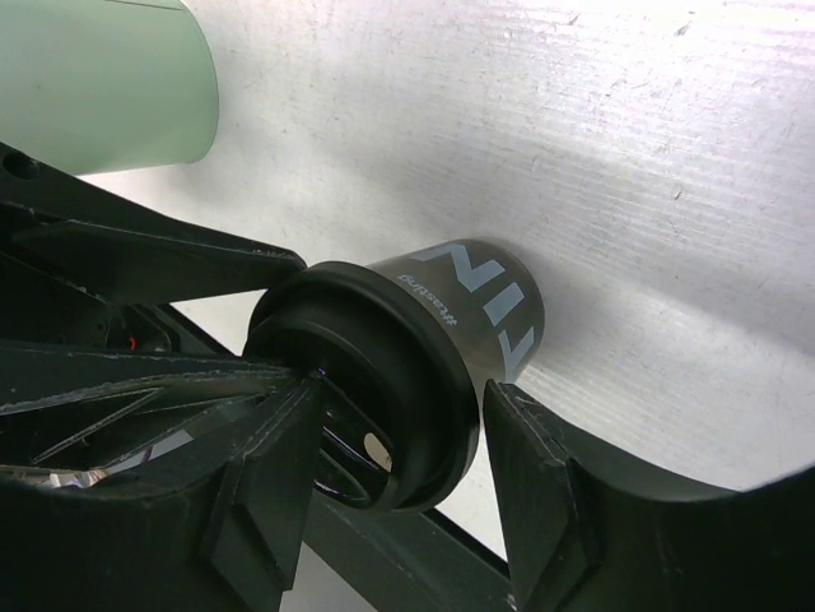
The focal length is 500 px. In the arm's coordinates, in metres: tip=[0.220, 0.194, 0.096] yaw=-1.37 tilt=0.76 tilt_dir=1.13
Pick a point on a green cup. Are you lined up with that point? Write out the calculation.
Green cup: at (108, 88)
Where the gripper would land, going straight down: (395, 367)
Error right in the image ≈ -0.223 m
Error up in the image ≈ 0.071 m
Image right, in the arm's axes = (cos(yaw), sin(yaw)) = (cos(-1.37), sin(-1.37)) = (0.199, -0.980)
Image up, in the arm's axes = (-sin(yaw), cos(yaw)) = (0.980, 0.199)
Move = error right × image right + error up × image up = -0.223 × (0.199, -0.980) + 0.071 × (0.980, 0.199) = (0.025, 0.233) m
Target = tip + move = (0.220, 0.194) + (0.025, 0.233) = (0.245, 0.427) m
Length of the move = √(0.025² + 0.233²) = 0.234 m
Lined up (within 0.02 m)? 0.234 ≥ 0.02, so no
